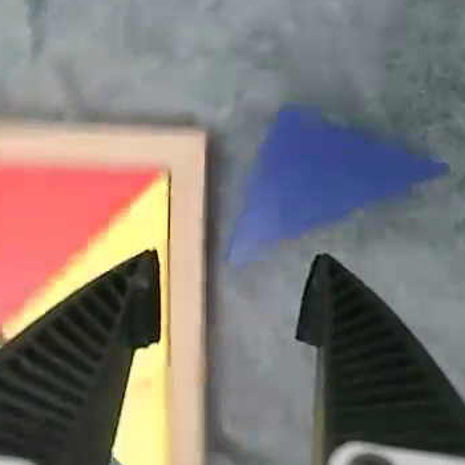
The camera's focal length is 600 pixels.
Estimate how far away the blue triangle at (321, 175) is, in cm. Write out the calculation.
True size ≈ 3.4 cm
Edges: (293, 105), (340, 219)
Size in the image = sqrt((340 - 293)^2 + (219 - 105)^2) = 123 px
Distance from the camera = focal length * true size / size in the image = 600 * 3.4 / 123 = 16.6 cm
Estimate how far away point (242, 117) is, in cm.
17.4
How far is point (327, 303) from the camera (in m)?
0.109
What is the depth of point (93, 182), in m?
0.173
